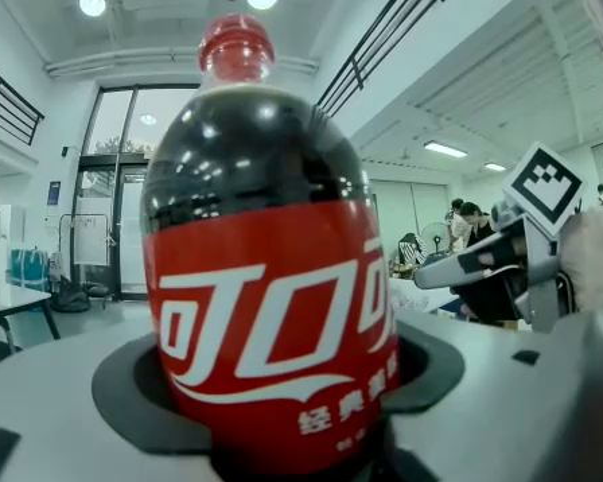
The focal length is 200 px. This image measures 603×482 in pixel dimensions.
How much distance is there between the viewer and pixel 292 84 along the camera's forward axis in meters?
3.759

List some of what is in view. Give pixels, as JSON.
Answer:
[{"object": "bottle", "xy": [267, 317]}]

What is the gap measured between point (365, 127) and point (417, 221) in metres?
3.573

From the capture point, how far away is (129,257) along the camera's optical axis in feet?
9.839

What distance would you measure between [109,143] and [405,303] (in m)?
5.148

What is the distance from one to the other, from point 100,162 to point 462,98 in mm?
6213

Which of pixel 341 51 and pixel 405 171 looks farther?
pixel 405 171

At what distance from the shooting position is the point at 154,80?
2895 millimetres

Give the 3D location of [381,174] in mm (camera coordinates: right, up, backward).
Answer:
(1937, 1552, -4531)

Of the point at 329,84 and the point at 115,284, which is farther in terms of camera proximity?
the point at 329,84

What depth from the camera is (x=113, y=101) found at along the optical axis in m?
2.725

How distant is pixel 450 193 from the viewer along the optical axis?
551.8cm

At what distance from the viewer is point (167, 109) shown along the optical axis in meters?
3.217

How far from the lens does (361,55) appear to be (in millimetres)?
2213

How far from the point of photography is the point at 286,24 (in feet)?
8.605

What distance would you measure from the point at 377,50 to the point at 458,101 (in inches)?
52.88

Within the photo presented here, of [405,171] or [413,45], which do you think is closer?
[413,45]

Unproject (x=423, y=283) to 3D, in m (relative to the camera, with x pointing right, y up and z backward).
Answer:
(0.146, -0.054, -0.228)
